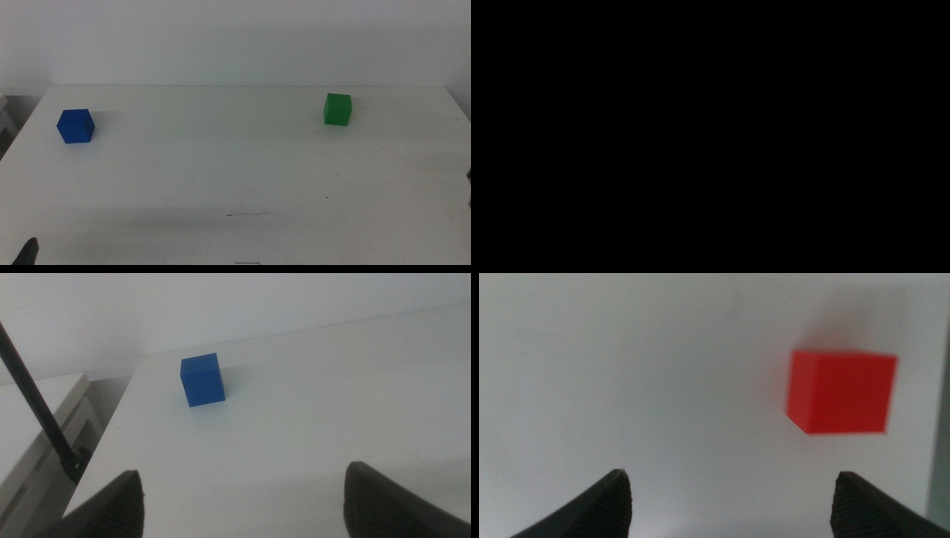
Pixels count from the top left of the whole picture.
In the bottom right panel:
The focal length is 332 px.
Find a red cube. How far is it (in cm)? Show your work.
Pixel: (842, 392)
Opposite edges: (788, 388), (890, 397)
Span in the image = sqrt((890 - 788)**2 + (397 - 388)**2) = 102 px
Real span ~ 6.4 cm
Depth = focal length * real span / span in the image = 332 * 6.4 / 102 = 20.8 cm
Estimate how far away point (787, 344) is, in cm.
23.5
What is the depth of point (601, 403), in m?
0.23
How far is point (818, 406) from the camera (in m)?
0.20
